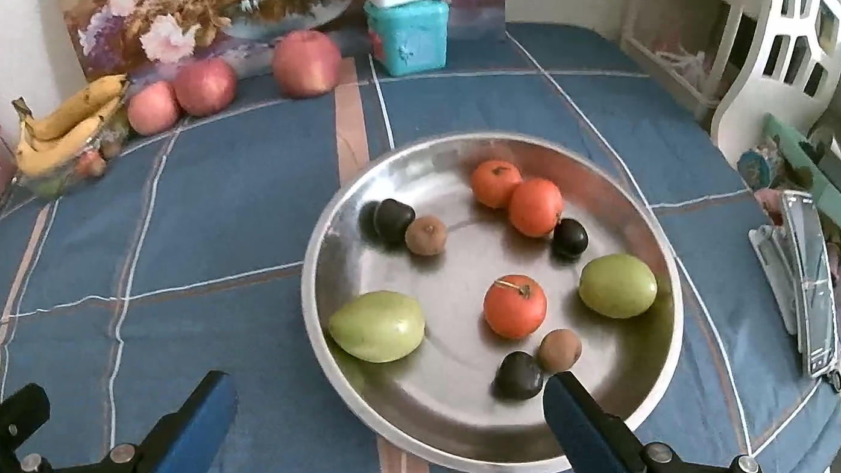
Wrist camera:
> Which of the small round brown fruit at 427,232 or the round metal plate at 431,403 would leave more free room in a box after being packed?
The small round brown fruit.
> If the teal box at 407,36 rested centered on top of the small round brown fruit at 427,232, would it hide the small round brown fruit at 427,232 from a camera looking straight down?
Yes.
